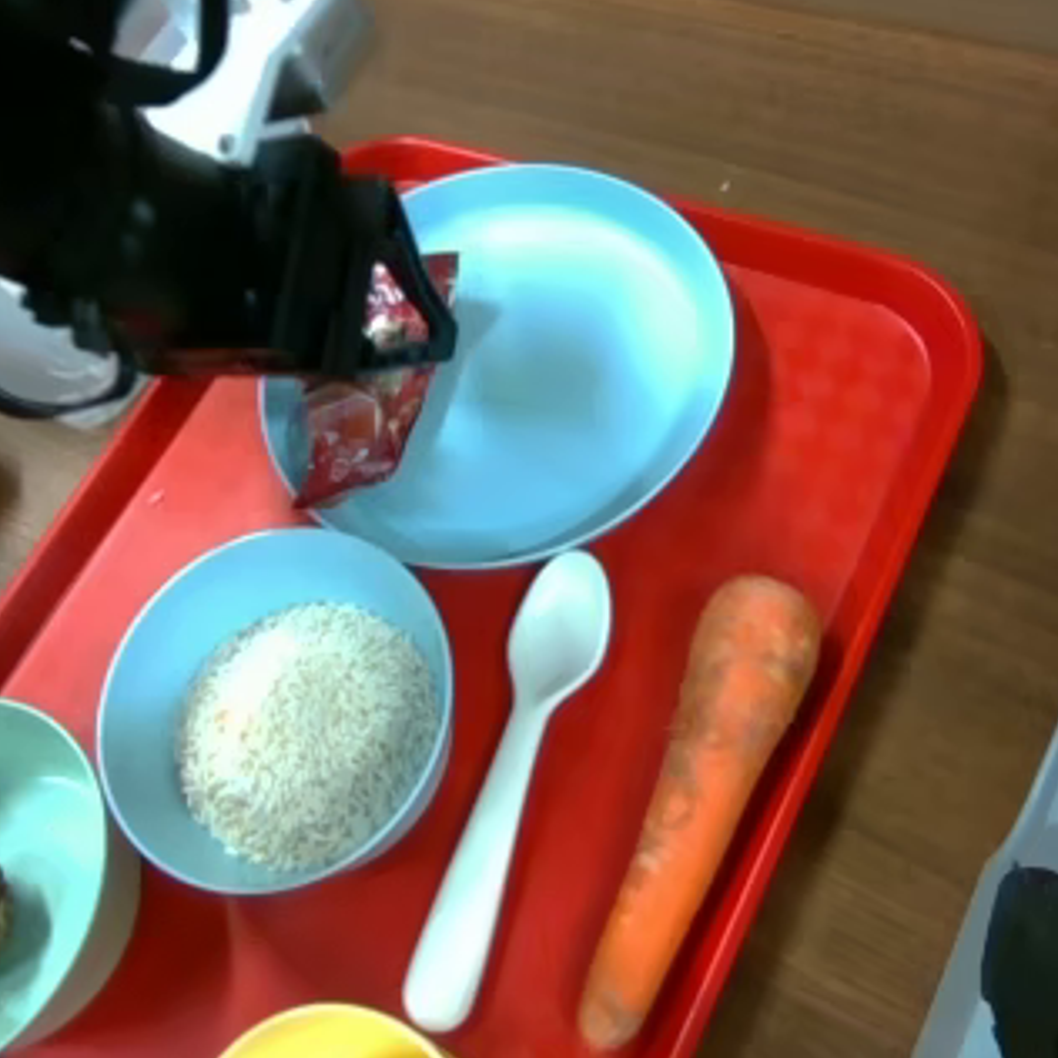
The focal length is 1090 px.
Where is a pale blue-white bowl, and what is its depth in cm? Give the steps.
Position in the image: (276, 570)
Opposite edges: (274, 530), (274, 892)
Span in the image = 892 - 530 = 362 px
True span ≈ 11.9 cm
Distance from the camera = focal length × true span / span in the image = 1090 × 11.9 / 362 = 35.8 cm
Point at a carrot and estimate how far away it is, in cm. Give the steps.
Position in the image: (754, 644)
Opposite edges: (624, 1042), (776, 584)
Span in the image = √((776 - 624)² + (1042 - 584)²) = 483 px
True span ≈ 14.0 cm
Distance from the camera = focal length × true span / span in the image = 1090 × 14.0 / 483 = 31.6 cm
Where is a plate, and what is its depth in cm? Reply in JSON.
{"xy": [584, 383], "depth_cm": 41.9}
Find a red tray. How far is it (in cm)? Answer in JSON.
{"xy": [798, 500], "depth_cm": 38.0}
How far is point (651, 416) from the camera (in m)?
0.40
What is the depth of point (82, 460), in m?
0.47
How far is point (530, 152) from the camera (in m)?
0.49
